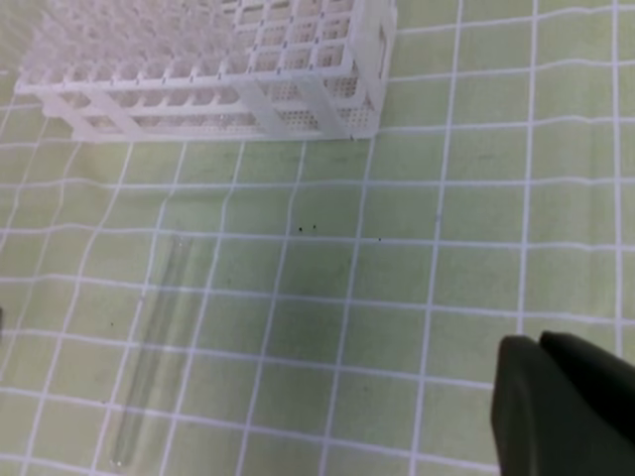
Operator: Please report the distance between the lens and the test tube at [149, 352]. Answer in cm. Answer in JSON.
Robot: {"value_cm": 38.1}
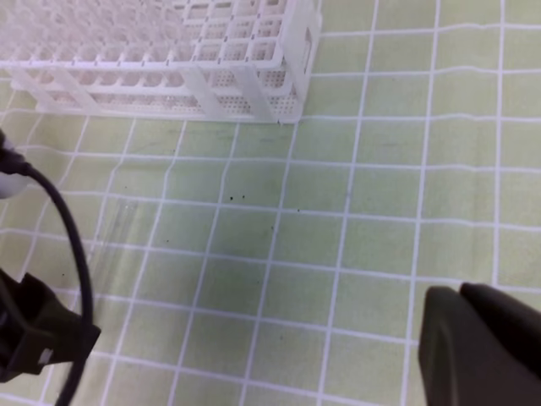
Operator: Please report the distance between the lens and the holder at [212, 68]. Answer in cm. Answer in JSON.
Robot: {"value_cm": 34.7}
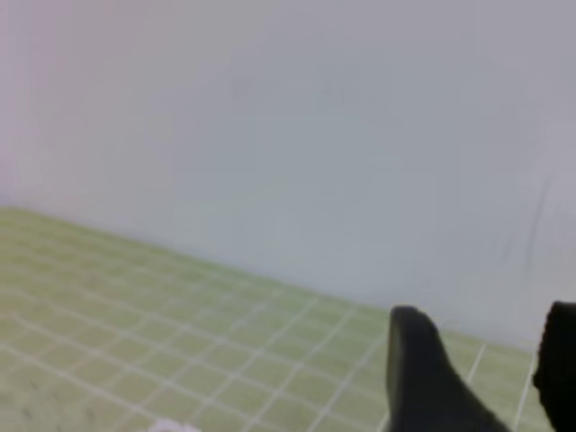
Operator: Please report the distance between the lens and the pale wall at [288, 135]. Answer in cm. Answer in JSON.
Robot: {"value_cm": 62.1}
